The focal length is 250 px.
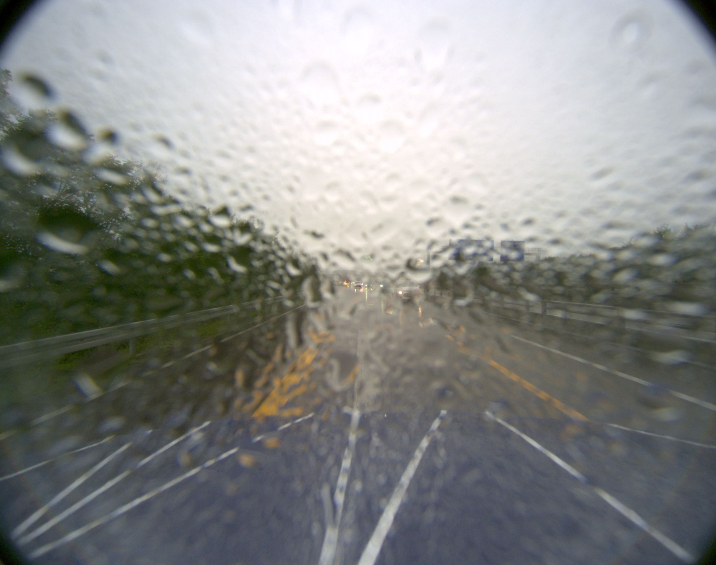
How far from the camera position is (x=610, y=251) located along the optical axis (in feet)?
135

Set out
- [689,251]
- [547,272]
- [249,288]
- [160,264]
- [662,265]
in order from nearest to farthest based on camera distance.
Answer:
1. [160,264]
2. [249,288]
3. [689,251]
4. [662,265]
5. [547,272]

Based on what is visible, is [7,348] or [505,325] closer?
[7,348]

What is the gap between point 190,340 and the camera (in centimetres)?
753

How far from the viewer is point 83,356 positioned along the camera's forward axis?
4.40 meters

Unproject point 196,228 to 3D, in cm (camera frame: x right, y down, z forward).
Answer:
(-901, -312, 1390)

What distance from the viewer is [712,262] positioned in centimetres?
2687

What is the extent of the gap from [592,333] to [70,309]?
14.9 metres

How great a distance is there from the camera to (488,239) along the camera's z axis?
5092 cm

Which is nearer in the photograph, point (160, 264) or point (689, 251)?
point (160, 264)

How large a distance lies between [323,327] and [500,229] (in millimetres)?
53901

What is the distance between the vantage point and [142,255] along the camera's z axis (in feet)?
32.2

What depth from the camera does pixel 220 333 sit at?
8565 mm

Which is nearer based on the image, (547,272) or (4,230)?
(4,230)

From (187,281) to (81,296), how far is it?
15.3 feet

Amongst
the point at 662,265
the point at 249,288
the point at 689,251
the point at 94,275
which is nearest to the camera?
the point at 94,275

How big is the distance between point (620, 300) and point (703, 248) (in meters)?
30.5

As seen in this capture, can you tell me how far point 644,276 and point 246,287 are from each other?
1917 inches

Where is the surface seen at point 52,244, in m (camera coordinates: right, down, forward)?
(-8.73, -1.15, 7.15)

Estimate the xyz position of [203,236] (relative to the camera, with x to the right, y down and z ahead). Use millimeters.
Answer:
(-8745, -2725, 14061)

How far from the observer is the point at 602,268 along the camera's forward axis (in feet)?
128

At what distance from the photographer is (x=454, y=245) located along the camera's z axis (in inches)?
1996

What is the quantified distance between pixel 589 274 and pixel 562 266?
21.0 feet
